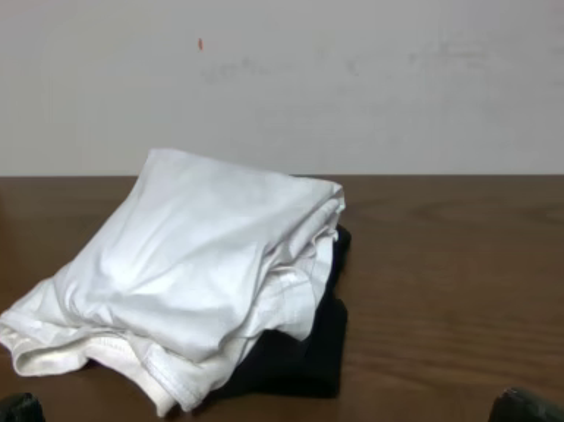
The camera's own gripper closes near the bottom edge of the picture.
[INFO] remaining stroke from the gripper tips to the white garment located at (x=198, y=273): 194 millimetres
[INFO] the dark cloth located at (x=289, y=368) distance from fingertips: 205 millimetres
[INFO] the white garment located at (x=198, y=273) lateral side vs the fingertips: Left
